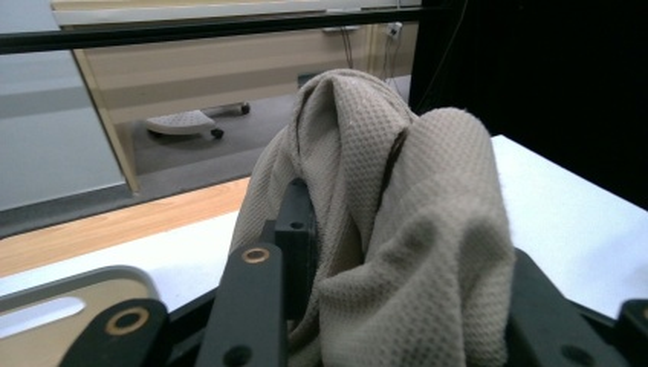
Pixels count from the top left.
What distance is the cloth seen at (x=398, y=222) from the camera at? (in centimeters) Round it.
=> 6 cm
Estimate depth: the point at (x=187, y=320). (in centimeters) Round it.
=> 7 cm
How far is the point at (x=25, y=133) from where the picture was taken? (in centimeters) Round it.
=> 114 cm
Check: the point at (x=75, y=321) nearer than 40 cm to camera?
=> Yes
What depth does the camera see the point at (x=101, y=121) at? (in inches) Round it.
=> 49 in
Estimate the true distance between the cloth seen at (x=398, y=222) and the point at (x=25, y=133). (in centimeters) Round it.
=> 151 cm
